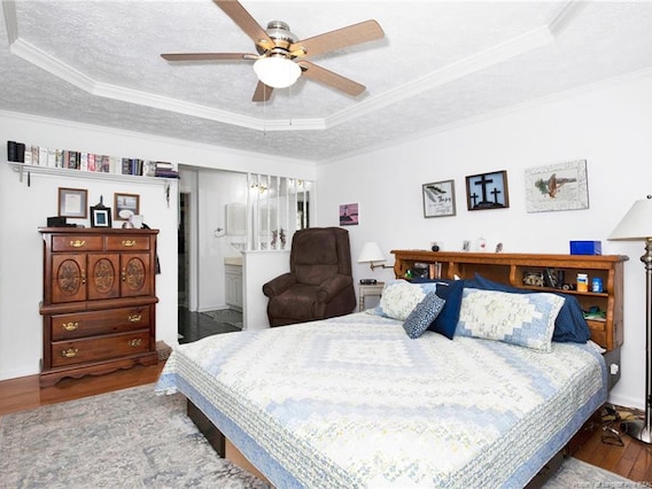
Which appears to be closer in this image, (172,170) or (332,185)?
(172,170)

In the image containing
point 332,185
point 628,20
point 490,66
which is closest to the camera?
point 628,20

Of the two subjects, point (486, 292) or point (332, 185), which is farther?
point (332, 185)

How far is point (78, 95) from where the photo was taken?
301cm

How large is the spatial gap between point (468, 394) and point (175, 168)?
152 inches

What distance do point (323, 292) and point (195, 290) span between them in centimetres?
333

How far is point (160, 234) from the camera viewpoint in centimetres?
412

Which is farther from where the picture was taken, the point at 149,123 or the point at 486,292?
the point at 149,123

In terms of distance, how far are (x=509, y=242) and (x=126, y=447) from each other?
3.31 metres

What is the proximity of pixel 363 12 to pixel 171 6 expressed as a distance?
3.47 feet

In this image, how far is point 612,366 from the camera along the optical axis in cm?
249

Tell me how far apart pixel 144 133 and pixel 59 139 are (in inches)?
30.4

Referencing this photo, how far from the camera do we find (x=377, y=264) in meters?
4.55

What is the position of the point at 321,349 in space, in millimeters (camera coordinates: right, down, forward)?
(-24, 655, 2266)

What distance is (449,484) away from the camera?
106cm

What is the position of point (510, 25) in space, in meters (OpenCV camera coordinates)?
(1.10, -1.31, 2.17)

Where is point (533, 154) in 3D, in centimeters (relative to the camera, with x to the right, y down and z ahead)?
(179, -78, 313)

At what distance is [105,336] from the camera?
11.1ft

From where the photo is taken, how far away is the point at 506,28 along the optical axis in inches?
86.4

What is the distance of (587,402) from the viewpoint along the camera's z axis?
194 cm

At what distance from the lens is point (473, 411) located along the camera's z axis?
139 centimetres

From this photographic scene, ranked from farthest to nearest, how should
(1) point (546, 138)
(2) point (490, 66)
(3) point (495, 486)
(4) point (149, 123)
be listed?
(4) point (149, 123)
(1) point (546, 138)
(2) point (490, 66)
(3) point (495, 486)

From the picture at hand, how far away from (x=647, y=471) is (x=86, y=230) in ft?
14.1
